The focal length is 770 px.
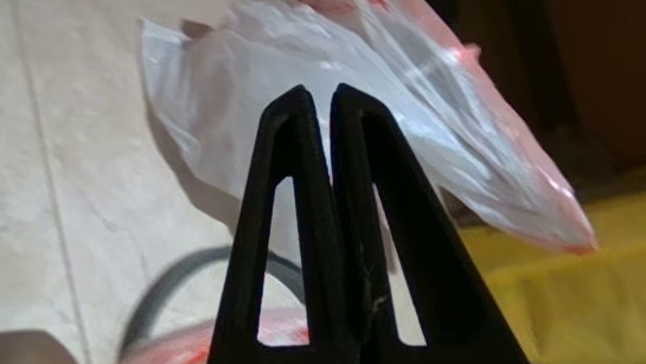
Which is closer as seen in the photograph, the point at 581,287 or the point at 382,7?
the point at 382,7

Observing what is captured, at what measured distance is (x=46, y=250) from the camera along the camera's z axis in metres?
0.55

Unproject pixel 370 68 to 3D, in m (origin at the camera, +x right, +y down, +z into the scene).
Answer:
(0.035, -0.091, 0.615)

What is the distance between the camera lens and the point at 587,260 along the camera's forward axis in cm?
78.3

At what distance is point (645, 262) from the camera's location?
756 millimetres

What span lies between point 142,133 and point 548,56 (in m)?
0.71

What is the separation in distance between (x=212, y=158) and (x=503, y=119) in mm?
238

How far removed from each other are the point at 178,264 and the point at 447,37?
0.967 ft

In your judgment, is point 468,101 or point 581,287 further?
point 581,287

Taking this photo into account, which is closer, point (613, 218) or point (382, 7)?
point (382, 7)

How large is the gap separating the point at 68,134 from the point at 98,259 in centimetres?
9.9

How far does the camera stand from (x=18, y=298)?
523 mm

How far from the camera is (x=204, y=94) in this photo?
61.3 centimetres

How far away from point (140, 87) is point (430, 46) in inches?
9.68

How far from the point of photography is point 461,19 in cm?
106.5

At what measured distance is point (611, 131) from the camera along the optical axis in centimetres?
110.4

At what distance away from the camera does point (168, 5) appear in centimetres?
68.8

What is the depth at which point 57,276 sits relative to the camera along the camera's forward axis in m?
0.55

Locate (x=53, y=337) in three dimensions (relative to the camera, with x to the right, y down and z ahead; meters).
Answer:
(-0.192, 0.110, 0.537)

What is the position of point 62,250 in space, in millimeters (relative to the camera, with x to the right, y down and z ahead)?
(-193, 50, 556)

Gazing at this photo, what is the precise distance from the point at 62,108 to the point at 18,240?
111mm
